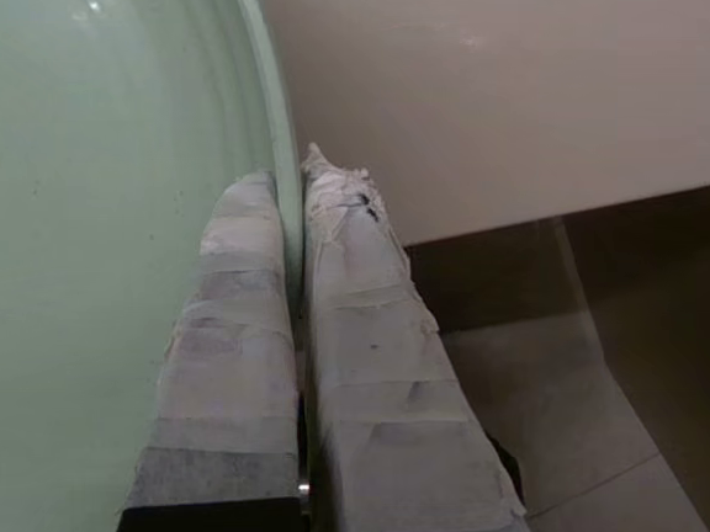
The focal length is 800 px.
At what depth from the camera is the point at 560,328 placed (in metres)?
1.190

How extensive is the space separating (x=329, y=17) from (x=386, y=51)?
19mm

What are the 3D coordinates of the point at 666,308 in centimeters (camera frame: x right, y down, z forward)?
(21.6, 2.9, 60.9)

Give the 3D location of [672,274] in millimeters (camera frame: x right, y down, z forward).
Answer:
(200, 4, 550)

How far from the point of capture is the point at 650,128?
226 millimetres

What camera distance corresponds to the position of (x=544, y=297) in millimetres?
1182

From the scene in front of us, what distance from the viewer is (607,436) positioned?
48.04 inches

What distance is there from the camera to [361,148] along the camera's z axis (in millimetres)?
233

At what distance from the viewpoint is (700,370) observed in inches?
21.97

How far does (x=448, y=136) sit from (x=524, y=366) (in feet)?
3.341

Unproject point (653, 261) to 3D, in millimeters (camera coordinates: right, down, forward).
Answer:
(202, -4, 589)

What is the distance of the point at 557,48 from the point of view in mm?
224

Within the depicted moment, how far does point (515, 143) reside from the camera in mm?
229

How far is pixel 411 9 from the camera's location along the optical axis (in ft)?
0.737
